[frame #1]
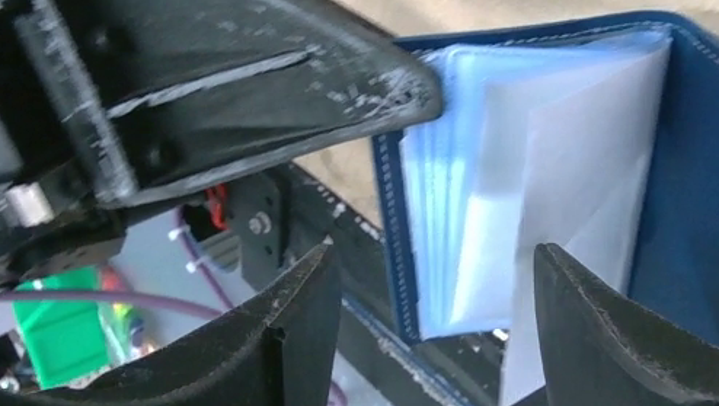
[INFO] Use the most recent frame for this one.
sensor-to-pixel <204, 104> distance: 16.5cm.
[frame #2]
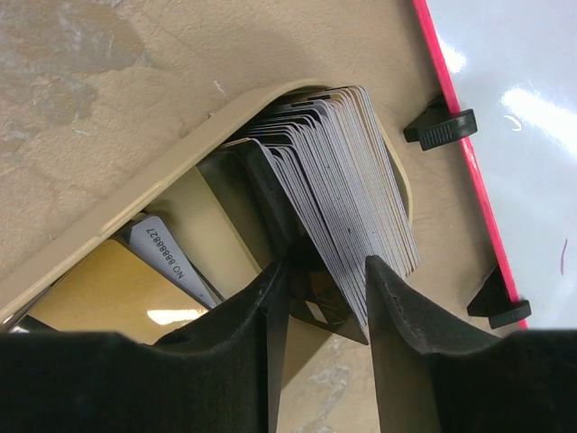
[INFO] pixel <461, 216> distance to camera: 26.9cm.
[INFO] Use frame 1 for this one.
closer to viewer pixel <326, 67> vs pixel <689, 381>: Pixel <689, 381>.
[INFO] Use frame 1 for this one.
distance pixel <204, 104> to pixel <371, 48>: 4.5cm.
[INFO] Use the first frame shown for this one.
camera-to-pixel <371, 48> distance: 15.4cm.
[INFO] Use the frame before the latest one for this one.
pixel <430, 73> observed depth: 15.7cm.
